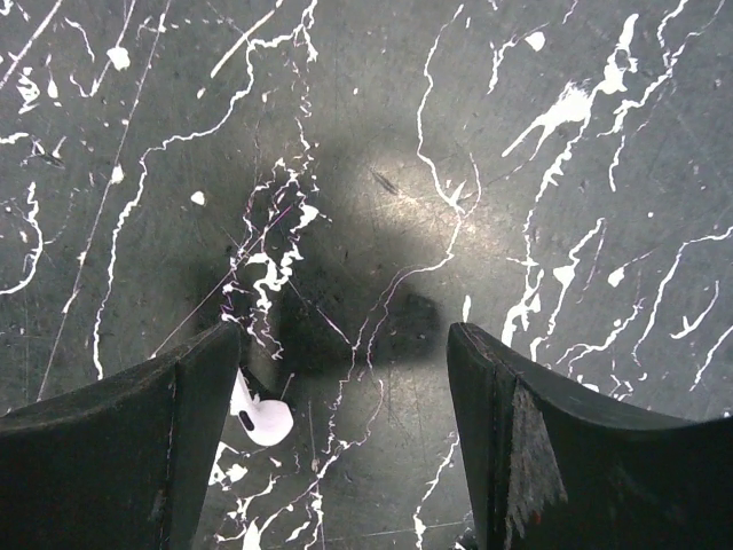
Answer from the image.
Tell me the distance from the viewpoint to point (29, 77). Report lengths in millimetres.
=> 140
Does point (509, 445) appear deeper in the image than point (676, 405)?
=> Nope.
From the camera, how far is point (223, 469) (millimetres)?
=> 171
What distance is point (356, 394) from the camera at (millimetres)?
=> 170
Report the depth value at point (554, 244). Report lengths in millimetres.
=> 166
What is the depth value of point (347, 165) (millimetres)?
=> 154
